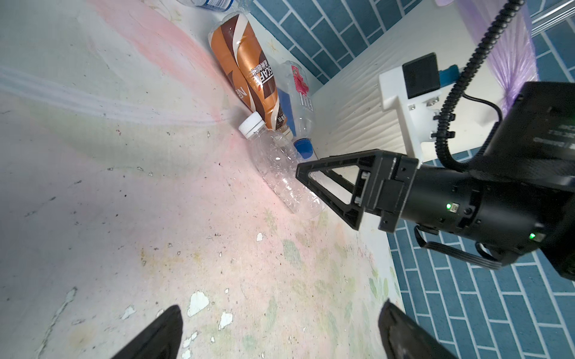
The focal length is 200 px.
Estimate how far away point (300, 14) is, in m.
0.437
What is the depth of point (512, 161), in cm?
13.9
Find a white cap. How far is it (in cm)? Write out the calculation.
Location: (254, 122)
Opposite edges: (241, 132), (261, 117)
Span in pixels = sqrt((261 - 241)^2 + (132 - 117)^2) = 25 px
Real span ≈ 3.4 cm
Depth = focal length * real span / span in pixels = 200 * 3.4 / 25 = 27.2 cm
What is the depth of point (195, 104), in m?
0.246
